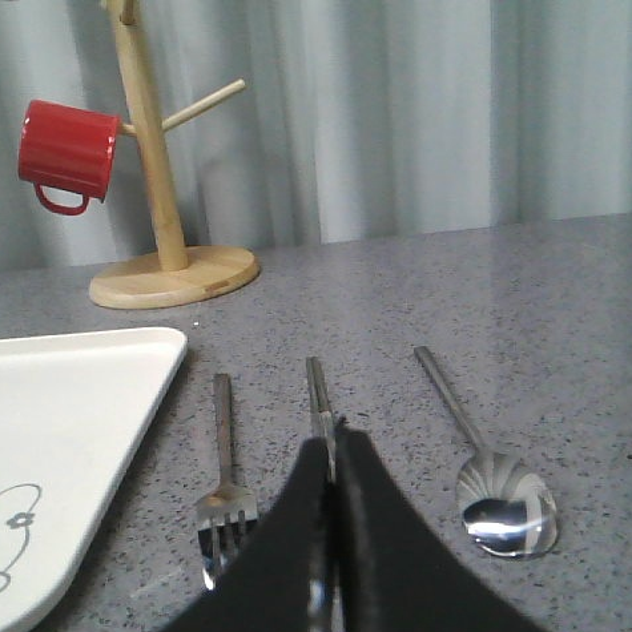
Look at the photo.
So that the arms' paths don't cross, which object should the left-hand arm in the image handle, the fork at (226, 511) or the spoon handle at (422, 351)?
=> the fork
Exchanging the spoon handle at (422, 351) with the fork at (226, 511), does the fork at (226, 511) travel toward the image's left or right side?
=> right
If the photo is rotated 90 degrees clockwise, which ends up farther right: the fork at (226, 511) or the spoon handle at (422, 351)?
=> the spoon handle
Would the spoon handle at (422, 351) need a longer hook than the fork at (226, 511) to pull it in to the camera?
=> yes
